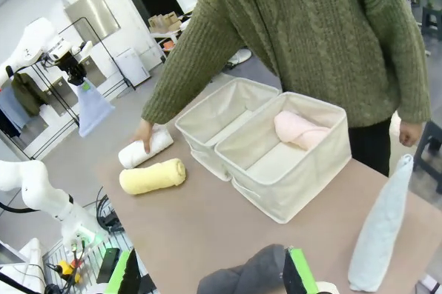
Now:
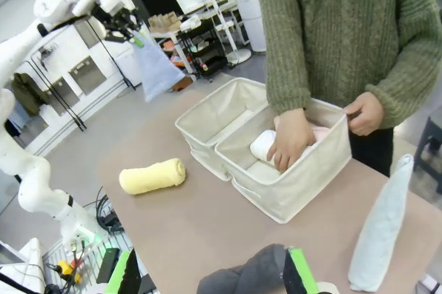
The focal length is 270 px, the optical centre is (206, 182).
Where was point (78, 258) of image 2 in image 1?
[78, 258]
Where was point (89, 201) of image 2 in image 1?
[89, 201]
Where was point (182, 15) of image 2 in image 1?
[182, 14]
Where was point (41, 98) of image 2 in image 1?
[41, 98]
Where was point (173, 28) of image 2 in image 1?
[173, 28]
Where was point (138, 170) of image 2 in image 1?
[138, 170]
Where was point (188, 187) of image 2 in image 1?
[189, 187]
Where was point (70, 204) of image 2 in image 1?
[71, 204]
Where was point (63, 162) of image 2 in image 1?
[63, 162]
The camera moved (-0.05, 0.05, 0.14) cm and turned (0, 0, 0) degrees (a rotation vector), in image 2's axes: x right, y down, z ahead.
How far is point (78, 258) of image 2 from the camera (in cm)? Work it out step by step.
In image 1: (78, 258)
Lens distortion: too large to triangulate
Depth ≈ 98.4 cm
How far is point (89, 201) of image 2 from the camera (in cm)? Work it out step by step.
In image 1: (89, 201)
Lens distortion: too large to triangulate
Depth ≈ 259.9 cm
